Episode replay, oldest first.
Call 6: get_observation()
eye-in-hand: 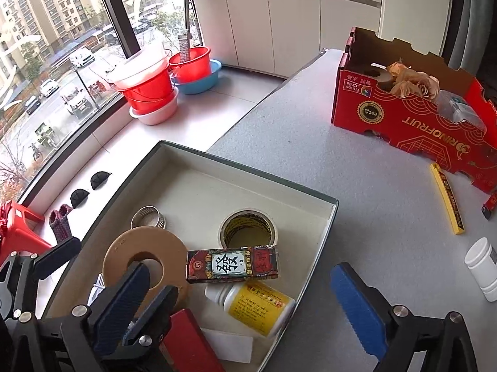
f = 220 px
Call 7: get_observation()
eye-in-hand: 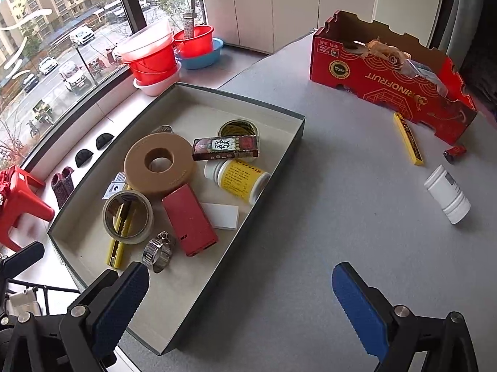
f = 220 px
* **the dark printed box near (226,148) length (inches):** 2.5
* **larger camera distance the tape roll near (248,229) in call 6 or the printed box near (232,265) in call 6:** tape roll
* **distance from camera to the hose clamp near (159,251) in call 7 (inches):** 7.2
